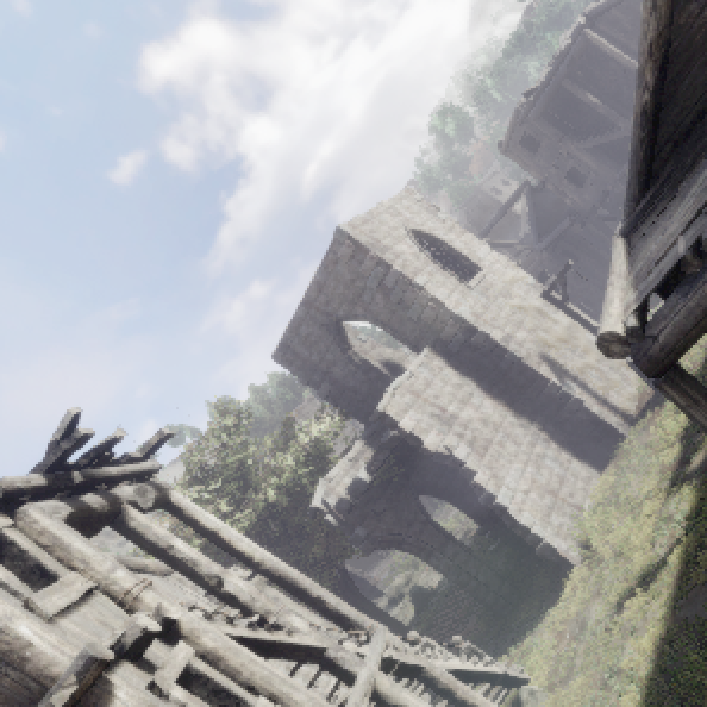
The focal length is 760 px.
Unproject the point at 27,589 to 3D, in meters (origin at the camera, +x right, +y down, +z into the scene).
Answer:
(-3.61, 2.69, 9.09)

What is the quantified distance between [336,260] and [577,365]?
8.80 meters

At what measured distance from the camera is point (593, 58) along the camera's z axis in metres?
35.8

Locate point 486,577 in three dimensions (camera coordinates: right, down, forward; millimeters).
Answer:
(4138, 6814, 22539)

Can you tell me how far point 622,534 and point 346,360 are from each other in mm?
11517

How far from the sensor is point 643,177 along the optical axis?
10.0m

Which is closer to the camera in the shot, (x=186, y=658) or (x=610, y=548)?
(x=186, y=658)

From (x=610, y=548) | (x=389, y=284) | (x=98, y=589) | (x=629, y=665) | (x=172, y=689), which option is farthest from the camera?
(x=389, y=284)

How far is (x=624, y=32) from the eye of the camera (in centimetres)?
3467

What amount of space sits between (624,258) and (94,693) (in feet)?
27.0

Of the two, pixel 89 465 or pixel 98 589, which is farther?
pixel 89 465

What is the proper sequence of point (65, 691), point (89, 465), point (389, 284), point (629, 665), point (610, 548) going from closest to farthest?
1. point (65, 691)
2. point (89, 465)
3. point (629, 665)
4. point (610, 548)
5. point (389, 284)

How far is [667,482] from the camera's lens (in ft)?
61.9

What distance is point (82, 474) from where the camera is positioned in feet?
40.4

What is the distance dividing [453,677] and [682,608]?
4.56m

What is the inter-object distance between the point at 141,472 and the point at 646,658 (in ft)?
32.7

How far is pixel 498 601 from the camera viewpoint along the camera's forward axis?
21964 mm

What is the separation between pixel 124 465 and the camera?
1393 centimetres

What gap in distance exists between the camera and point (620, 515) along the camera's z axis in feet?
65.1

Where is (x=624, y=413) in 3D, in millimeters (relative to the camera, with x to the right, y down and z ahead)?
(9074, 1989, 24225)

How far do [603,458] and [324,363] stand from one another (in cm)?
1015

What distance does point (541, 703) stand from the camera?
16109mm

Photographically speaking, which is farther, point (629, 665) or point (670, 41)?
point (629, 665)
